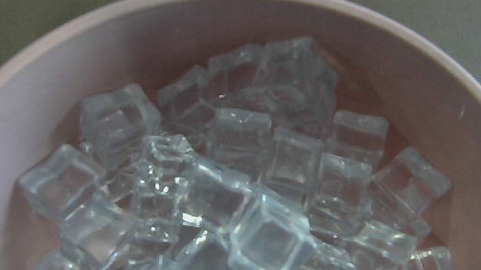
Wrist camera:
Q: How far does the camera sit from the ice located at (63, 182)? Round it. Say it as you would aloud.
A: seventeen centimetres
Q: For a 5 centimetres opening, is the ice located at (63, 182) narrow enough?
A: yes
